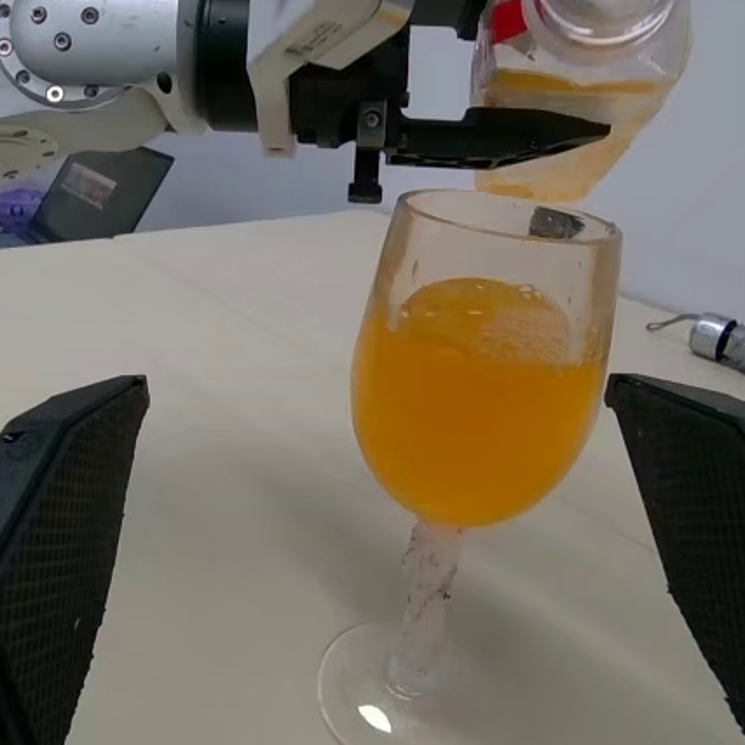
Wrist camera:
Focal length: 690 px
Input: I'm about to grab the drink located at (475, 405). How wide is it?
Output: 6.4 centimetres
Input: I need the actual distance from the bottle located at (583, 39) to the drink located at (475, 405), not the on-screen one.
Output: 10.6 centimetres
